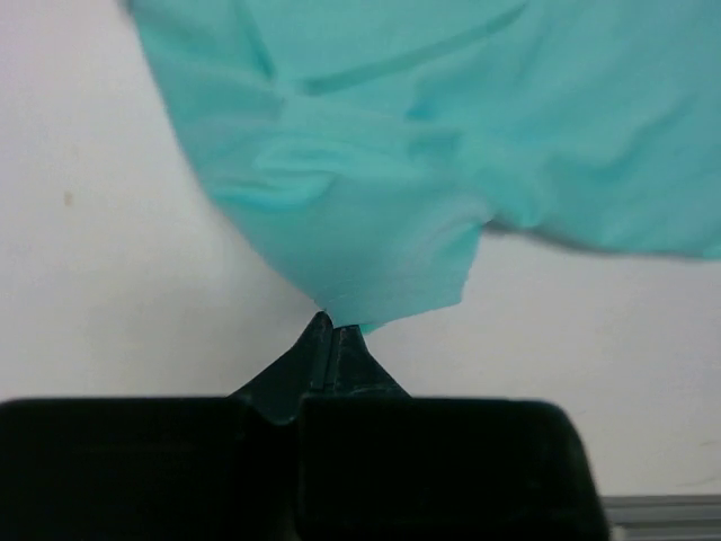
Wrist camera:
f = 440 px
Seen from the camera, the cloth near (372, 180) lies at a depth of 0.263m.
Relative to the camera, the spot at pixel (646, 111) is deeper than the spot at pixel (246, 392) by 0.202m.
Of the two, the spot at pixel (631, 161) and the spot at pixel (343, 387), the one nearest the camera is the spot at pixel (343, 387).
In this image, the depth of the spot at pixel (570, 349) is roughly 0.317m.
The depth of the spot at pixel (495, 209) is 0.275m.
